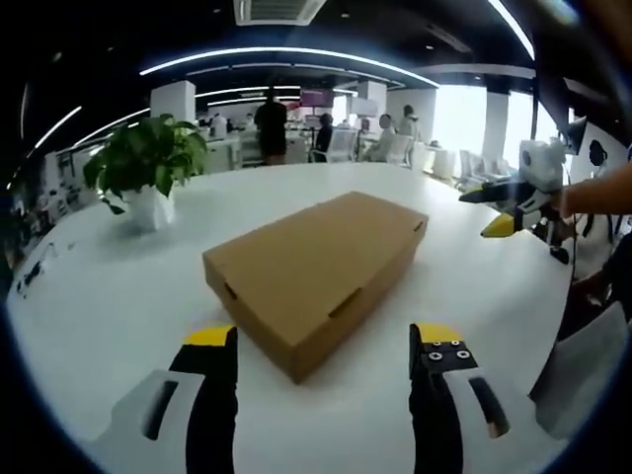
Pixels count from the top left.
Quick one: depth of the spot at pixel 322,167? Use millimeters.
approx. 1007 mm

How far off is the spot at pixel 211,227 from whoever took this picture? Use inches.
approx. 17.5 in

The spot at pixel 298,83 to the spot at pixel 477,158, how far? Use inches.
approx. 216.2 in

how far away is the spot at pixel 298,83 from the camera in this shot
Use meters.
approx. 5.240 m

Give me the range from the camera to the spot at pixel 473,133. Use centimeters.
approx. 355.9 cm

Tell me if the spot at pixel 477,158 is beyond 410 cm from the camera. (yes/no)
no

